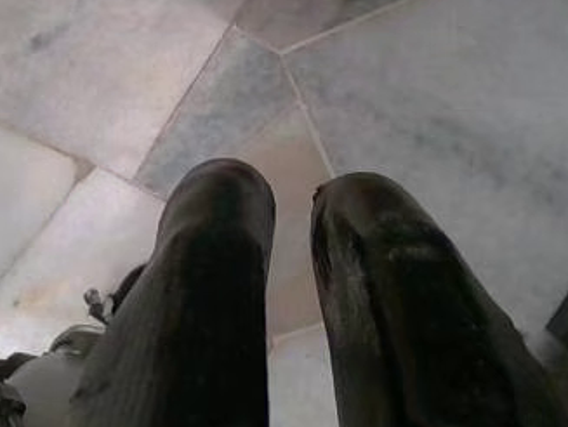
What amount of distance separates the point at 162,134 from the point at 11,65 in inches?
5.87

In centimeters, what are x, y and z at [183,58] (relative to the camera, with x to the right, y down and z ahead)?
(-9.3, -14.2, 62.7)

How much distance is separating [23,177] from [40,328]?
13.6 centimetres

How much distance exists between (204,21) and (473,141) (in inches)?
10.91

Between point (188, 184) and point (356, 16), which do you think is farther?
point (356, 16)

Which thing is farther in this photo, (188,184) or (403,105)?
(403,105)

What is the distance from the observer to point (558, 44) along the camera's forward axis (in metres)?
0.680

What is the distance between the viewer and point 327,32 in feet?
2.116

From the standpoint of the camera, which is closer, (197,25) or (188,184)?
(188,184)

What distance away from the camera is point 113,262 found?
0.628 metres

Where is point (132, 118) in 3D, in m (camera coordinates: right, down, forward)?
(-0.138, -0.085, 0.623)

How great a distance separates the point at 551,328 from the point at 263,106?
344 mm

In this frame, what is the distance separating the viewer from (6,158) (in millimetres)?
609

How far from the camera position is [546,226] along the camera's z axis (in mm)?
689

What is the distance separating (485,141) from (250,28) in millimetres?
246

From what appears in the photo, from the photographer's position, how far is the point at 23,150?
2.003ft

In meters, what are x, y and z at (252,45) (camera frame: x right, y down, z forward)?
(-0.030, -0.154, 0.636)

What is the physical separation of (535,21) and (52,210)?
19.21 inches

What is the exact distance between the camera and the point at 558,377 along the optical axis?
0.609 m

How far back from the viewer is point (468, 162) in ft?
2.206

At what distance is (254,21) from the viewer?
63.5 cm
